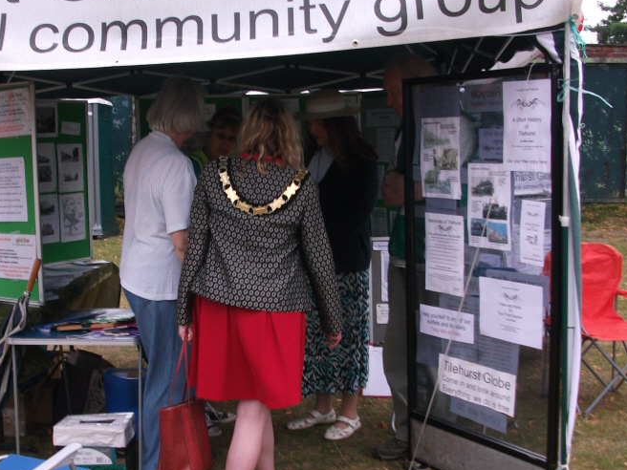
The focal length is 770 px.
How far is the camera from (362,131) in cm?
545

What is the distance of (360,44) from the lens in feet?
9.05

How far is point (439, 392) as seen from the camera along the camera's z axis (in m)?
3.23

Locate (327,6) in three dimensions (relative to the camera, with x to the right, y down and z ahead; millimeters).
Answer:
(47, -804, 2739)

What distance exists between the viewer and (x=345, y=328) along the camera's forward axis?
4.15 metres

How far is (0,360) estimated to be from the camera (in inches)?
143

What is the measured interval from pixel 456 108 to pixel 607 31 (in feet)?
120

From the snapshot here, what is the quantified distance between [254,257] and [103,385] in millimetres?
1707

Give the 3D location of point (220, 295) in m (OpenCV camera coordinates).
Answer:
(-0.36, 0.23, 2.94)

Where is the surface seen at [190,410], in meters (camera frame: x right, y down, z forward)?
(-0.54, 0.77, 3.36)

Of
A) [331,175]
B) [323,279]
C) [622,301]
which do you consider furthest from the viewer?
[622,301]

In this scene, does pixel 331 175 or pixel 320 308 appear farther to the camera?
pixel 331 175

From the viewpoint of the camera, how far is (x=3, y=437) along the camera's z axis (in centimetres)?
414

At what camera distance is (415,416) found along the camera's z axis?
3330 mm

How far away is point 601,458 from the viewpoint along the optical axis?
156 inches

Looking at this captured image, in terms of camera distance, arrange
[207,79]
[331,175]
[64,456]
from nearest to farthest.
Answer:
[64,456] < [331,175] < [207,79]

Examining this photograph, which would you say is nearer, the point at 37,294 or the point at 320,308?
the point at 320,308

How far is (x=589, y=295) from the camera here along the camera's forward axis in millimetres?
4990

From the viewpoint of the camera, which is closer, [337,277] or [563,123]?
[563,123]

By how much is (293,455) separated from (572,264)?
76.4 inches

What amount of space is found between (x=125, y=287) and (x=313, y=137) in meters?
1.30

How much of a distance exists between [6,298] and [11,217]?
0.45 meters

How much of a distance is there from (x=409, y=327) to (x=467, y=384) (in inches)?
14.6
